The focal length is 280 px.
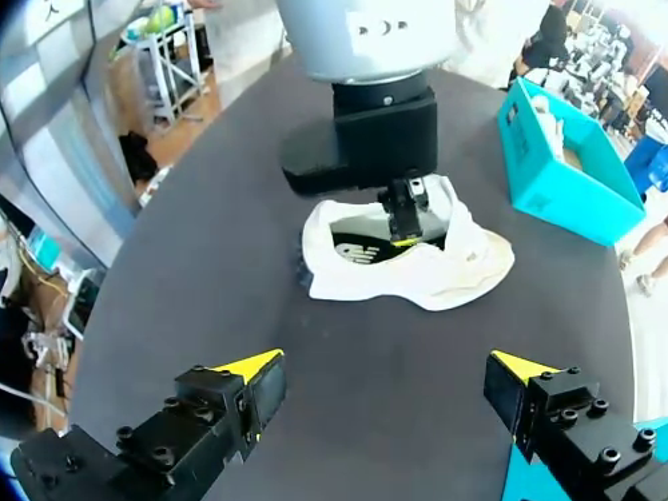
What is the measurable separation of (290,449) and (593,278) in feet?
1.968

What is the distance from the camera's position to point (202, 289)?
0.354 metres

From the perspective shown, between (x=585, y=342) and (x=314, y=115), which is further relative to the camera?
(x=314, y=115)

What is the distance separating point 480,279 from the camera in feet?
1.051

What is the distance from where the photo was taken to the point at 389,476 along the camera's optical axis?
24.4 cm

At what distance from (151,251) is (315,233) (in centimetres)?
28.6

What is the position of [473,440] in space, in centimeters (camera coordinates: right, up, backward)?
(16.1, -24.0, -26.0)

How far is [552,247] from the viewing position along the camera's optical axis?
0.407 metres

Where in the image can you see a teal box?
(569, 181)

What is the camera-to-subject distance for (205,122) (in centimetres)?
170.2

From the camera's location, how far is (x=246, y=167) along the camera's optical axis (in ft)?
1.522

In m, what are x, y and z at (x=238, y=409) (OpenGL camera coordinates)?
(-0.031, -0.047, -0.073)

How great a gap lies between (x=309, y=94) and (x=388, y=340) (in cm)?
56.2

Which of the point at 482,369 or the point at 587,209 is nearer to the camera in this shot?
the point at 482,369

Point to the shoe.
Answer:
(442, 273)

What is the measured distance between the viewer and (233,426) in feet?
0.224

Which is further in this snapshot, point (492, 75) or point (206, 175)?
point (492, 75)

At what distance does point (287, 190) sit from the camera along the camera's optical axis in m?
0.441

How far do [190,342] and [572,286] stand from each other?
615 mm
